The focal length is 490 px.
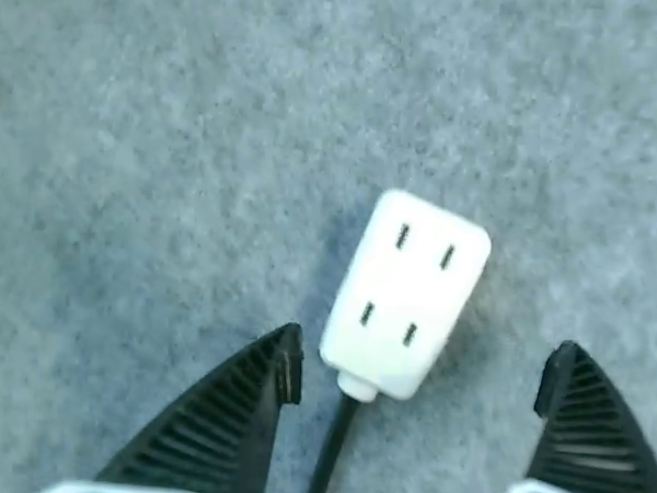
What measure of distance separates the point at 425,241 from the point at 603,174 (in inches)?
2.29

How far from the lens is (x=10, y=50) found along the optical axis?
0.191 metres

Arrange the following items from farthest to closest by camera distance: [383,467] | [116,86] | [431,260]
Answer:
[116,86] > [383,467] > [431,260]

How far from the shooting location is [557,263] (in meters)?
0.147

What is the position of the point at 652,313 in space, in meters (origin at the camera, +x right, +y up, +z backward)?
(0.094, -0.020, -0.141)

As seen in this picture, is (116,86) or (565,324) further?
(116,86)

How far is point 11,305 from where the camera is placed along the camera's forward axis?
18.7 cm

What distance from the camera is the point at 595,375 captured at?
10.2 cm

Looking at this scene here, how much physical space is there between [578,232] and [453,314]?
0.155ft

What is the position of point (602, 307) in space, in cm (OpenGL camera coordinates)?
(8.1, -1.8, -14.4)

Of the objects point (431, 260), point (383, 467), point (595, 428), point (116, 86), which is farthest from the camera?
point (116, 86)

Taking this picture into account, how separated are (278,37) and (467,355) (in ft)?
0.395

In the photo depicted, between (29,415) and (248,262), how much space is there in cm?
10.4

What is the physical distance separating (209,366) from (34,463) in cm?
8.1

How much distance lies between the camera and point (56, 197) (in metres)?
0.183

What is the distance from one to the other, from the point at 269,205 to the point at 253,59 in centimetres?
5.0

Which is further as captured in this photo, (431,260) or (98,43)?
(98,43)

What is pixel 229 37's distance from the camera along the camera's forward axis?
0.560ft

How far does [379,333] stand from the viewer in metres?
0.136

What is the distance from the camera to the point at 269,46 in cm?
16.7

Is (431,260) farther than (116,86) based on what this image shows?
No

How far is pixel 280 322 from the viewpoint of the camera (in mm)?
165

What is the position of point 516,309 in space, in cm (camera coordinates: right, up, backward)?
(5.7, -1.9, -14.9)
